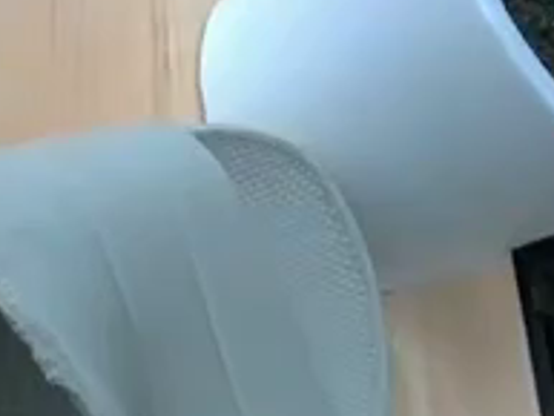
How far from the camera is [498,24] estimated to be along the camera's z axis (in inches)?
7.43

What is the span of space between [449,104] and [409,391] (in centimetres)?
8.8

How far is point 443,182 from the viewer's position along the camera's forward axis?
0.210m

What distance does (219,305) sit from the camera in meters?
0.159

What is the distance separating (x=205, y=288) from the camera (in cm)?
15.6

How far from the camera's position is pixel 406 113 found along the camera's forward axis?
0.203 m

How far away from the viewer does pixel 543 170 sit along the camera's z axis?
0.668ft

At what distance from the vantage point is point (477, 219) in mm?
219

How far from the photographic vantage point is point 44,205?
11.9 centimetres

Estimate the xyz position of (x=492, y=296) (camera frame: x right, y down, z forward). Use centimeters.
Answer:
(6.1, 2.7, 29.4)

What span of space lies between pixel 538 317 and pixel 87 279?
0.710 feet

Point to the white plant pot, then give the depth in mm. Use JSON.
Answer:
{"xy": [423, 67], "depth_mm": 197}

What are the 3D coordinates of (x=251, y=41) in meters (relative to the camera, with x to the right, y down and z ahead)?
(-0.007, -0.039, 0.230)
